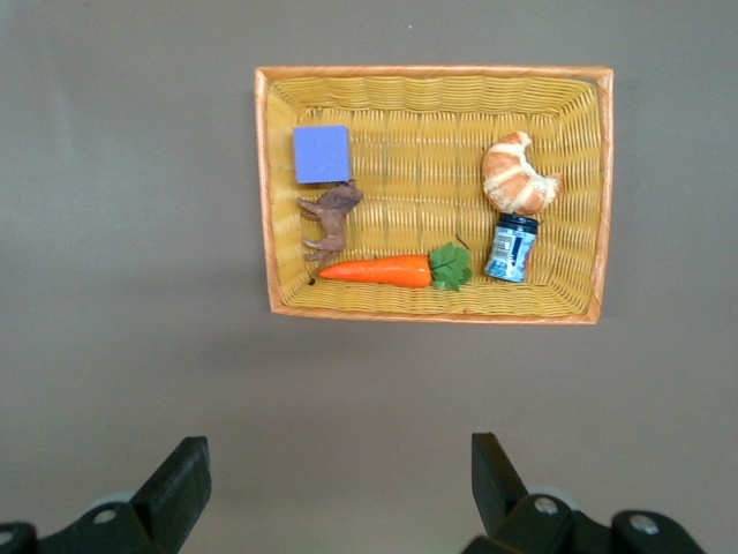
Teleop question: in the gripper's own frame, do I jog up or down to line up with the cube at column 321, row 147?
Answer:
In the tool frame, pointing straight at the cube at column 321, row 147 requires the gripper to move up.
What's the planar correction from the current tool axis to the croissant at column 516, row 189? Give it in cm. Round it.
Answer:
You'd move 18 centimeters to the right and 12 centimeters up.
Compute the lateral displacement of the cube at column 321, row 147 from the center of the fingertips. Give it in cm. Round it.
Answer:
Should be 4 centimeters to the left.
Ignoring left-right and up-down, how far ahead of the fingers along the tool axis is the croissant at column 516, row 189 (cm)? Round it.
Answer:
36 centimeters more.
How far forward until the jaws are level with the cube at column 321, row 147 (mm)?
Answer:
353 millimeters forward.
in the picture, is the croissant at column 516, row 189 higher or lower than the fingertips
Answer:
In the picture, the croissant at column 516, row 189 appears higher than the fingertips.
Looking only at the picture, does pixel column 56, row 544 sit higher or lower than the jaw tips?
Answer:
Pixel column 56, row 544 is lower in the picture.
